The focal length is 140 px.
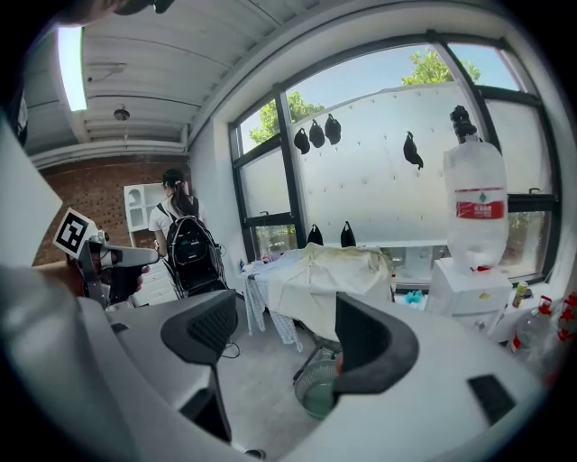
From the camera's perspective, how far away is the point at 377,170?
87.2 centimetres

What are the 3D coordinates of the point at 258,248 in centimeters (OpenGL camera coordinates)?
(-41.1, -30.5, -192.7)

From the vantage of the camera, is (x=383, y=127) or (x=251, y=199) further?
(x=251, y=199)

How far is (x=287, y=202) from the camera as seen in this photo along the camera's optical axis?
136.6 cm

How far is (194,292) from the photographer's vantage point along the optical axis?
29.80 inches

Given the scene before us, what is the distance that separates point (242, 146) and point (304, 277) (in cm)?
187.4

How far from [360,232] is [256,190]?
48.59 inches

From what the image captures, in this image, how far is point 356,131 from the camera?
34.71 inches

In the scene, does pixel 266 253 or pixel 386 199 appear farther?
pixel 266 253

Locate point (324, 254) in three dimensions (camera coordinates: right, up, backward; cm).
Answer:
(21.5, -15.8, -76.1)

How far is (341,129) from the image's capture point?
0.945 m

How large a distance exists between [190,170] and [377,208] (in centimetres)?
291.1

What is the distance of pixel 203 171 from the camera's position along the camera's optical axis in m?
1.788

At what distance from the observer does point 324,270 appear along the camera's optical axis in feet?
1.804

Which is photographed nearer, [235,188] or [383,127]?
[383,127]

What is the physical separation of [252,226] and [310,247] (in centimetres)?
107.5

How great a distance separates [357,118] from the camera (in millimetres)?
845

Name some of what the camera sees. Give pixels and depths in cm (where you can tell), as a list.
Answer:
- cream garment [328,280]: 46.6 cm
- basket [317,388]
